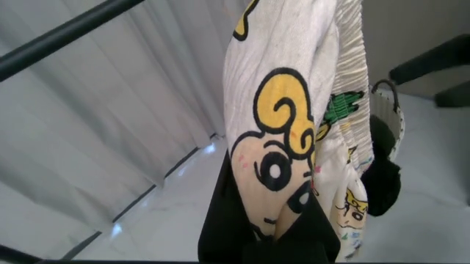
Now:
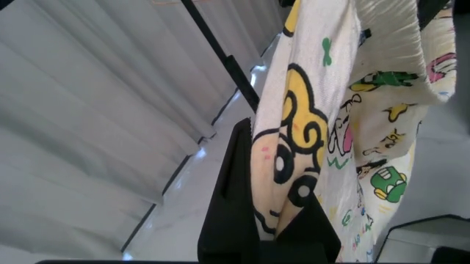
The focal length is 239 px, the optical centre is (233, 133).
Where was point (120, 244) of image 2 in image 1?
[113, 214]
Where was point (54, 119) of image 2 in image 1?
[89, 84]
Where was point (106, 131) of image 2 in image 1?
[131, 107]
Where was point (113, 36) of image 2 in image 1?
[164, 20]
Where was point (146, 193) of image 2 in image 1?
[150, 172]
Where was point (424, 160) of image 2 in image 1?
[419, 214]
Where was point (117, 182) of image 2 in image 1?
[127, 157]
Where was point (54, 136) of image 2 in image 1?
[84, 100]
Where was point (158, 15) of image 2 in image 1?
[209, 10]
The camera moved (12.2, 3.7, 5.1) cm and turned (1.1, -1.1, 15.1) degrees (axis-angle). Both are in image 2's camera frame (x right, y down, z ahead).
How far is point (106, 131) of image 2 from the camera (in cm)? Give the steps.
Match in image 1: (131, 107)
Lens distortion: small
With the camera's turn undone = (131, 107) rotated by (-1.1, 1.1, -15.1) degrees = (134, 138)
Parallax in x = 134 - 106 = 28 px
Pixels from centre = 134 - 233 = -99 px
Depth = (focal length * move right - pixels from centre * move ahead) / parallax = (239 * 12.2 - (-99) * 5.1) / 28 = (2915.8 - (-504.9)) / 28 = 3420.7 / 28 = 122.2 cm
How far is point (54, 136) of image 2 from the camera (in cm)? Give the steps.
Match in image 1: (84, 100)
Lens distortion: small
With the camera's turn undone = (84, 100) rotated by (-1.1, 1.1, -15.1) degrees = (88, 144)
Parallax in x = 88 - 54 = 34 px
Pixels from centre = 88 - 233 = -145 px
Depth = (focal length * move right - pixels from centre * move ahead) / parallax = (239 * 12.2 - (-145) * 5.1) / 34 = (2915.8 - (-739.5)) / 34 = 3655.3 / 34 = 107.5 cm
